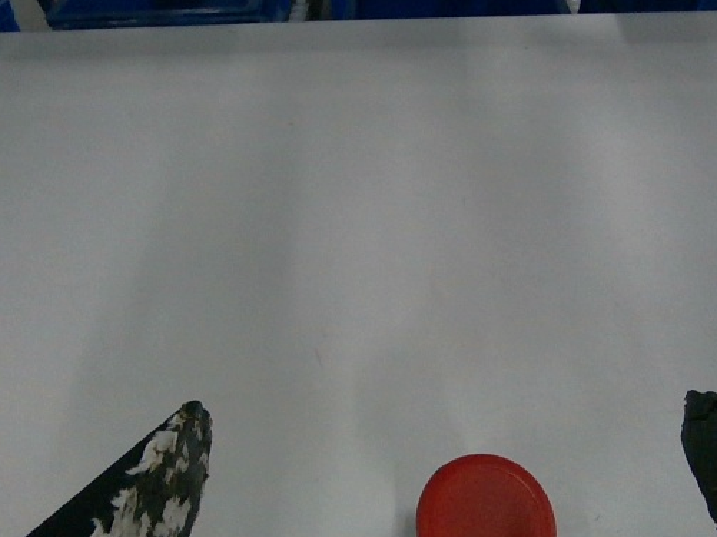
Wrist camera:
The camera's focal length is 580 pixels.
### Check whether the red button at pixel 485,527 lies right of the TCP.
Yep

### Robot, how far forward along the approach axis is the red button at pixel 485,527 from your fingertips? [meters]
0.028 meters

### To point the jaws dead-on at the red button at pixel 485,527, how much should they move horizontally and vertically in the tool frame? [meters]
Right by 0.015 meters; down by 0.068 meters

